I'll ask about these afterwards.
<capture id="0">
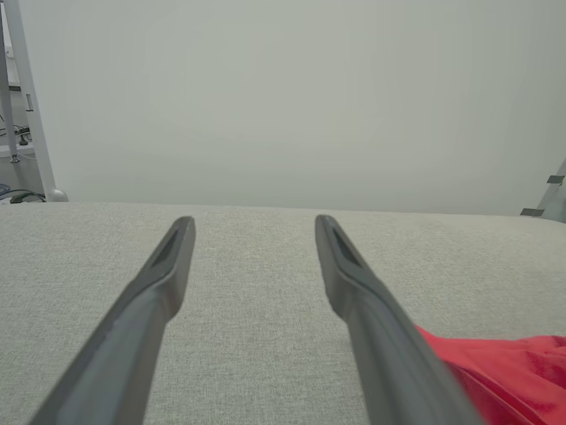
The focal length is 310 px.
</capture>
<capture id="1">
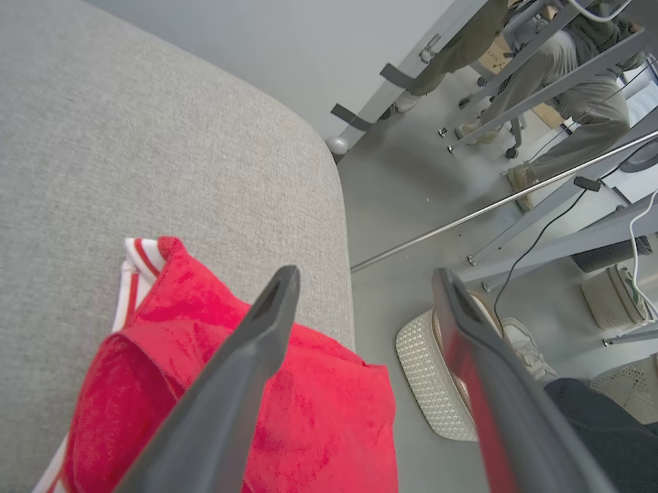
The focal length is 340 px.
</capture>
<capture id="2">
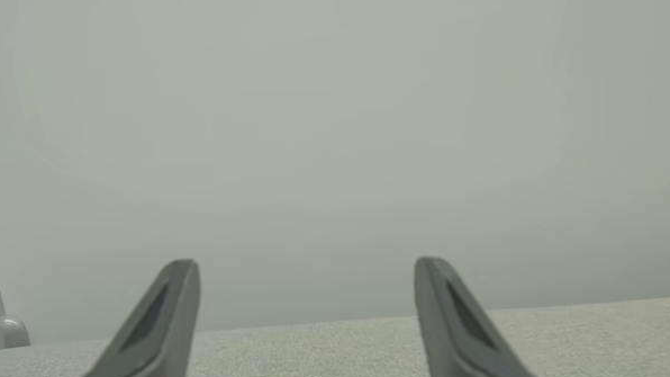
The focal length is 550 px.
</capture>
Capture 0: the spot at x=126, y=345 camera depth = 6.1 cm
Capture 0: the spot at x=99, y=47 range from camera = 51.9 cm
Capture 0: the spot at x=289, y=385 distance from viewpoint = 23.1 cm
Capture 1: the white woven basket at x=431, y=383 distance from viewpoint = 78.0 cm
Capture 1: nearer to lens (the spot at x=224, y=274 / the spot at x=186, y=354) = the spot at x=186, y=354
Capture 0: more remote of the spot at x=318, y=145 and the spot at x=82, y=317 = the spot at x=318, y=145
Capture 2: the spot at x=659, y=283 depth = 76.1 cm
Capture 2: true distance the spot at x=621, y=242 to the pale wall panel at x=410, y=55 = 37.3 cm
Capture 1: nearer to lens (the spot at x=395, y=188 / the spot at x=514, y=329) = the spot at x=514, y=329
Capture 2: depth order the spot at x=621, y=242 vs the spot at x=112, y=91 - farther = the spot at x=621, y=242
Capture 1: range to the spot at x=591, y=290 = 156.3 cm
